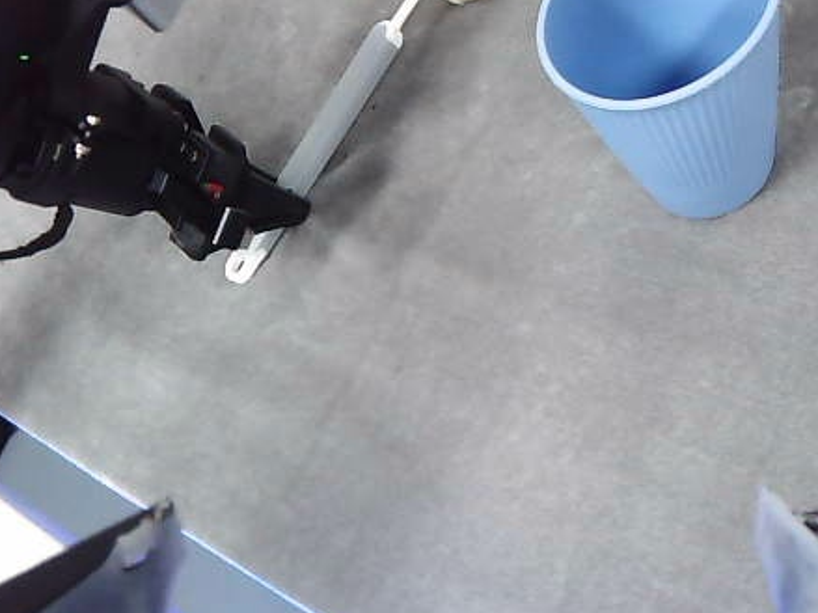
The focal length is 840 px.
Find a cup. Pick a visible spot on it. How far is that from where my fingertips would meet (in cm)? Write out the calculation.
Where the fingertips would meet: pixel (477, 524), depth ≈ 13.4 cm
Cup: pixel (660, 21), depth ≈ 33.5 cm
Forward = object depth − fingertip depth = 33.5 − 13.4 = 20.1 cm
Right of the fingertips ≈ 7.2 cm
Down from the fingertips ≈ -16.2 cm
Straight-line distance = √(forward² + right² + down²) = √(20.1² + 7.2² + (-16.2)²) = 26.8 cm
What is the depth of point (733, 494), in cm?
33.0
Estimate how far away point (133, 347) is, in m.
0.49
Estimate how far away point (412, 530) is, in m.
0.38
